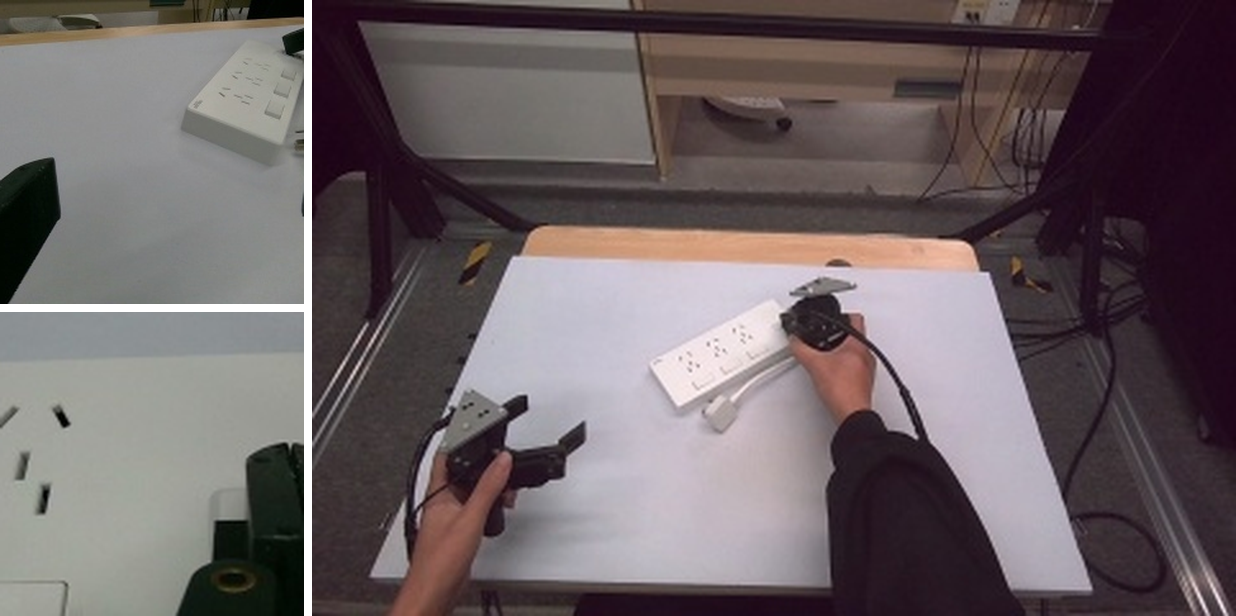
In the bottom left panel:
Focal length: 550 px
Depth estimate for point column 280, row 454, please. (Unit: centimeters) 10.6 centimeters
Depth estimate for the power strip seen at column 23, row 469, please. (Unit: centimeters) 13.2 centimeters
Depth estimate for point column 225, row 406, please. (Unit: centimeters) 13.2 centimeters
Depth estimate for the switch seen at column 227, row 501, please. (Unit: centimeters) 11.4 centimeters
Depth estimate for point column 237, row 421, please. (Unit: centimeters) 12.8 centimeters
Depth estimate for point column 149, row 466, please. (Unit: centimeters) 12.5 centimeters
